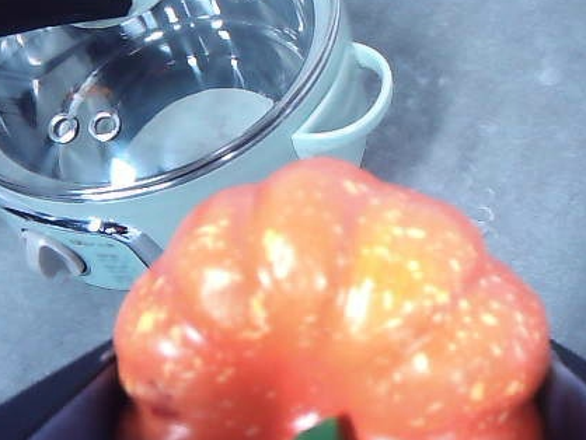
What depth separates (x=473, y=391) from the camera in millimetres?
86

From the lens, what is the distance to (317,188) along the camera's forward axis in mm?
101

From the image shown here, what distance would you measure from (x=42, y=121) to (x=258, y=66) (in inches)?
6.18

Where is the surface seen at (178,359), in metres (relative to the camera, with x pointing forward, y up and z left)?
(0.090, -0.020, 0.016)

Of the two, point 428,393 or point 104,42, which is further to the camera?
point 104,42

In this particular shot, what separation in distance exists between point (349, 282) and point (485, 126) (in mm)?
400

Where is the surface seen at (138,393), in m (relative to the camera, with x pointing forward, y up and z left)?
(0.095, -0.025, 0.023)

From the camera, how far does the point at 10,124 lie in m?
0.410

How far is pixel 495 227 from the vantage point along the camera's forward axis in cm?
41.7

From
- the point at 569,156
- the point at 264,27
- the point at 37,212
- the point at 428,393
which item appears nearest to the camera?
the point at 428,393

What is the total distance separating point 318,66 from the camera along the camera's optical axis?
34.4 cm

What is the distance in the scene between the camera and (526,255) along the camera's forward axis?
40.2 cm

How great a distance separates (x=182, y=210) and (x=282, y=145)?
2.47 inches

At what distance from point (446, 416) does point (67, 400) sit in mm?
51

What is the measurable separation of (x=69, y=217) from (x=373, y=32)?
12.11 inches

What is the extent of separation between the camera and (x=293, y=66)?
1.507ft

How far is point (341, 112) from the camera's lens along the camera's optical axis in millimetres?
361

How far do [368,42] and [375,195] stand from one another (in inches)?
17.58

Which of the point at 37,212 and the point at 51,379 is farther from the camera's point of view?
the point at 37,212

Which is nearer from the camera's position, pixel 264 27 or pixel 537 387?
pixel 537 387

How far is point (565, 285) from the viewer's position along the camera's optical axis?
387mm

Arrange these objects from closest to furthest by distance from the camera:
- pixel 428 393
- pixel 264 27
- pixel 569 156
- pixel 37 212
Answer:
1. pixel 428 393
2. pixel 37 212
3. pixel 569 156
4. pixel 264 27

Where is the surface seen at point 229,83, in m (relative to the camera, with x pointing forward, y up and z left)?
(0.503, 0.108, 0.050)
